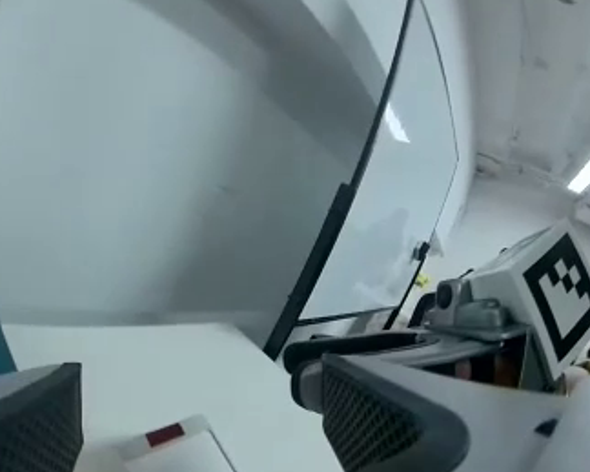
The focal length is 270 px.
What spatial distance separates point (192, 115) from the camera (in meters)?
0.532

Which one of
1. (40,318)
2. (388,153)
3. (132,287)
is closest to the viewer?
(40,318)

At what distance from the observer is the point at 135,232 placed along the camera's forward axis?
1.719 feet

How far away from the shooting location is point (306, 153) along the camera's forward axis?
0.885 m

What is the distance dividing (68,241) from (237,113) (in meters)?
0.483

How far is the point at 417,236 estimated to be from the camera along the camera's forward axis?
4.003 ft

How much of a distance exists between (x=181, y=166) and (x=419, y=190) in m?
0.831

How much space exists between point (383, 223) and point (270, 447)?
63.4cm

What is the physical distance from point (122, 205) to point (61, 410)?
527 mm

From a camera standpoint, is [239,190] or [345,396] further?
[239,190]

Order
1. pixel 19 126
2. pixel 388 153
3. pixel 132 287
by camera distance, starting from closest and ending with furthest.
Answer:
pixel 19 126 < pixel 132 287 < pixel 388 153

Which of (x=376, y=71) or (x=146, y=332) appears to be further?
(x=376, y=71)

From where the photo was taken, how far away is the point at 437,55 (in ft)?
2.565

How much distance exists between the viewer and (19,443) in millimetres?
31

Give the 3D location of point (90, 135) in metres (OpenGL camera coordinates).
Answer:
(-0.353, 0.185, -0.380)

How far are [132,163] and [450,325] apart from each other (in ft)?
1.792

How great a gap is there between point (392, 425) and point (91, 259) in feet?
1.953

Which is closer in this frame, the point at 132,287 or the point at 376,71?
the point at 132,287

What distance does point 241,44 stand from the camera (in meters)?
0.559

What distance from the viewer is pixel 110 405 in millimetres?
242

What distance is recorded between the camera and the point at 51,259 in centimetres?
39.1

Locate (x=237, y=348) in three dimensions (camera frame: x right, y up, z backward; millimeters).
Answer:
(-105, -226, -519)

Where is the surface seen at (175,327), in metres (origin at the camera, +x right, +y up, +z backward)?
(-0.215, -0.175, -0.467)
